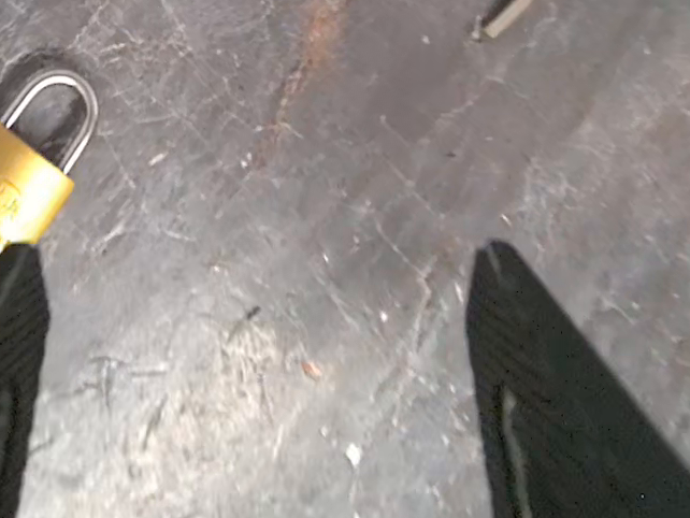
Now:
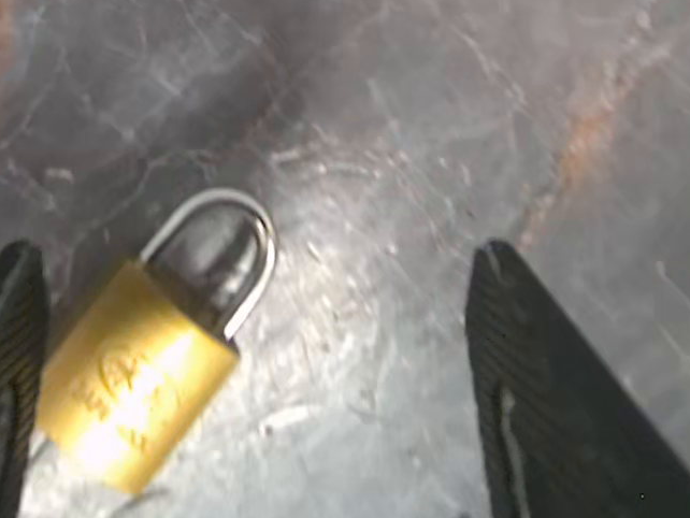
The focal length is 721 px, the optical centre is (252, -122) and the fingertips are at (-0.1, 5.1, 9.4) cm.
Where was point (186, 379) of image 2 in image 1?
[41, 195]
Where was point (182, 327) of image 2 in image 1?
[36, 160]
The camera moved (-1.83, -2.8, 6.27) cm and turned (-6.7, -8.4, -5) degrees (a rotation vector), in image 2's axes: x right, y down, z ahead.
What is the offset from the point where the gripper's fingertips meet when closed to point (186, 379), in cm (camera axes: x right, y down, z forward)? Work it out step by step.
Match in image 1: (41, 195)
Lens distortion: small
Without the rotation = (41, 195) rotated by (6.7, 8.4, 5) degrees = (137, 77)
Parallax in y = 77 - 379 = -302 px
Pixels from centre = 77 - (-122) = 199 px
Depth = (focal length · move down - pixels from centre · move ahead) / parallax = (721 · (-2.8) - 199 · 6.27) / (-302) = (-2018.8 - 1247.73) / (-302) = -3266.53 / (-302) = 10.8 cm
Right of the camera ≈ -1.0 cm
Down from the camera ≈ 7.0 cm
From the fingertips = (right, down, depth) - fingertips = (-1.0, 7.0, 10.8) - (-0.1, 5.1, 9.4) = (-0.9, 1.9, 1.4) cm
Would the fingertips close on that exact spot? no
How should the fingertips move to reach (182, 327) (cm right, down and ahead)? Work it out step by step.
Match in image 1: (36, 160)
Lens distortion: small
Without the rotation = (36, 160) rotated by (6.7, 8.4, 5) degrees = (134, 45)
Parallax in y = 45 - 327 = -282 px
Pixels from centre = 45 - (-122) = 167 px
Depth = (focal length · move down - pixels from centre · move ahead) / parallax = (721 · (-2.8) - 167 · 6.27) / (-282) = (-2018.8 - 1047.09) / (-282) = -3065.89 / (-282) = 10.9 cm
Right of the camera ≈ -1.1 cm
Down from the camera ≈ 6.4 cm
From the fingertips = (right, down, depth) - fingertips = (-1.1, 6.4, 10.9) - (-0.1, 5.1, 9.4) = (-1.0, 1.3, 1.5) cm
Would the fingertips close on that exact spot? no
